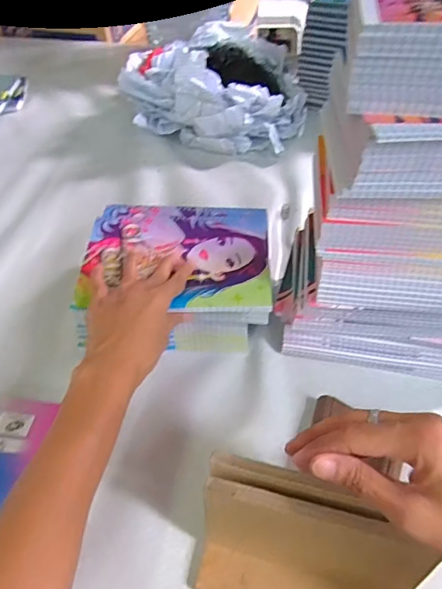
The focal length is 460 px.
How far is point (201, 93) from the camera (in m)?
0.803
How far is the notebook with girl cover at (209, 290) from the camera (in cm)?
50.2
